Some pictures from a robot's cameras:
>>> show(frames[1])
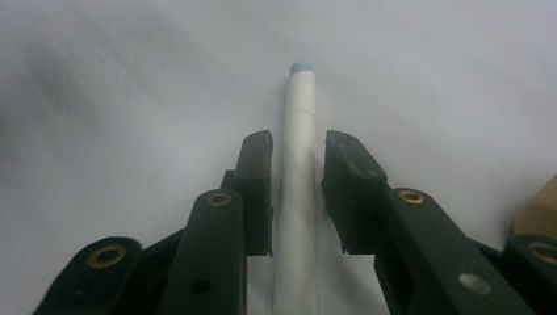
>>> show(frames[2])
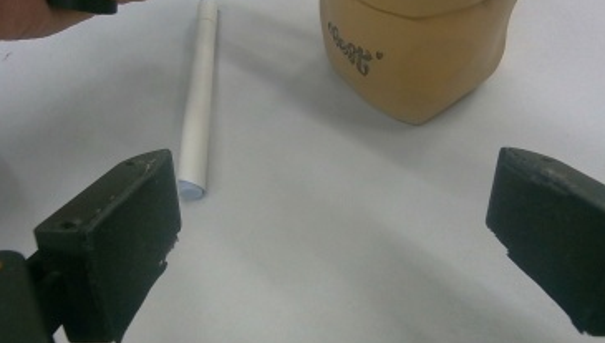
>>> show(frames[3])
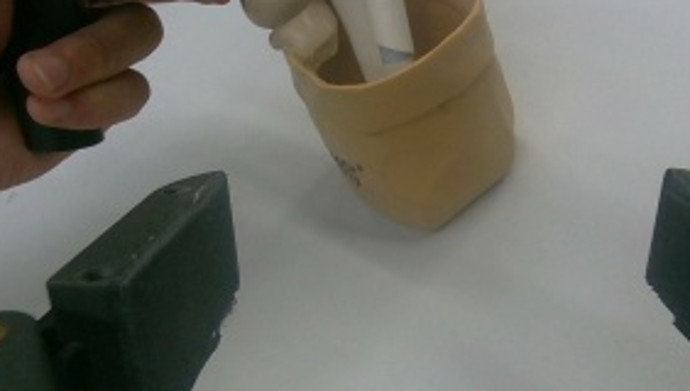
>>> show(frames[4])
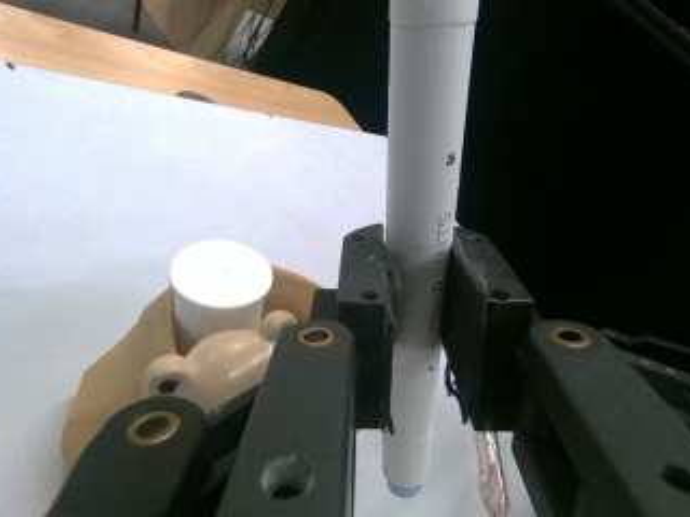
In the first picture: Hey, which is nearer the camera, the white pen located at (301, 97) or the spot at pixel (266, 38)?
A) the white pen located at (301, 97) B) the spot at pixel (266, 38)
A) the white pen located at (301, 97)

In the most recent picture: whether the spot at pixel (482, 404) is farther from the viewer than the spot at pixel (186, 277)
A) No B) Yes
A) No

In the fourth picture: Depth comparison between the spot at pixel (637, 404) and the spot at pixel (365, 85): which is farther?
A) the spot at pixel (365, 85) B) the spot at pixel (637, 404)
A) the spot at pixel (365, 85)

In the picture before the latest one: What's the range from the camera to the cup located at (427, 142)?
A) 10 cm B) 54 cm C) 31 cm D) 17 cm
D) 17 cm

